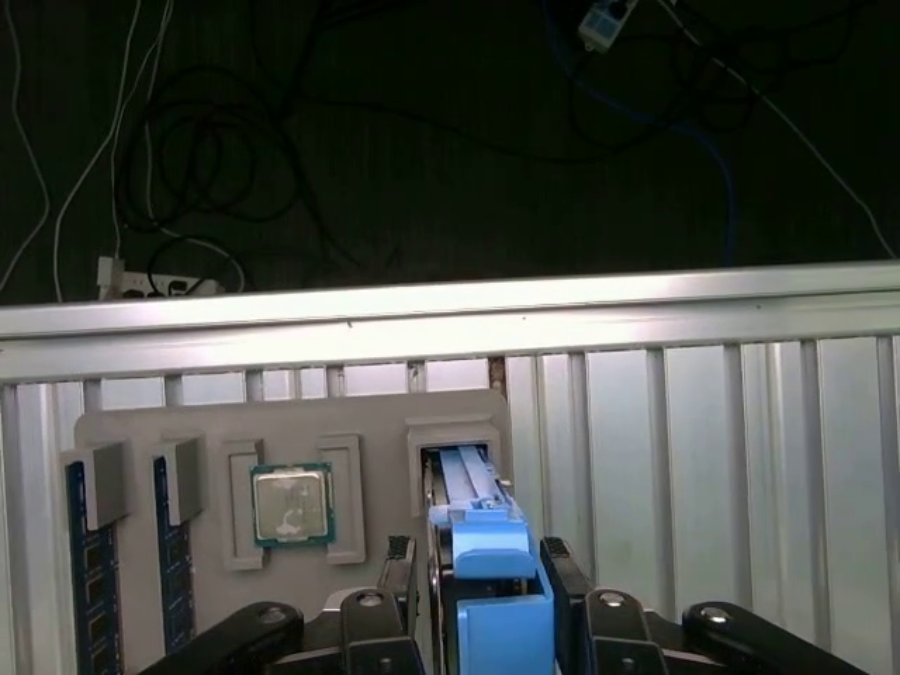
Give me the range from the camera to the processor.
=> 255 mm
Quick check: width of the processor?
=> 36 mm
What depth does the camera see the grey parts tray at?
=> 265 mm
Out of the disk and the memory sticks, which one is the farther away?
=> the memory sticks
